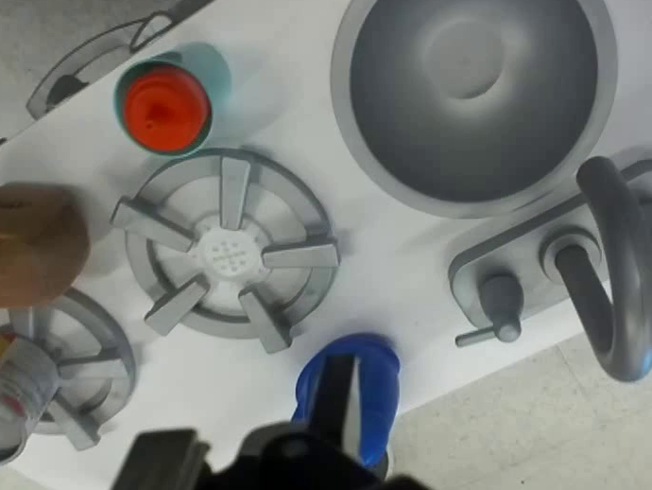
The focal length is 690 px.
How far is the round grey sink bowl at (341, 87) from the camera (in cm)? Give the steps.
Actual size ≈ 16.6 cm
Opposite edges: (331, 90), (614, 90)
Size in the image = 614 - 331 = 283 px
Depth = focal length × actual size / size in the image = 690 × 16.6 / 283 = 40.5 cm
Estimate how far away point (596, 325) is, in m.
0.369
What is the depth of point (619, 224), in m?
0.300
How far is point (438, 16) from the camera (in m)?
0.419
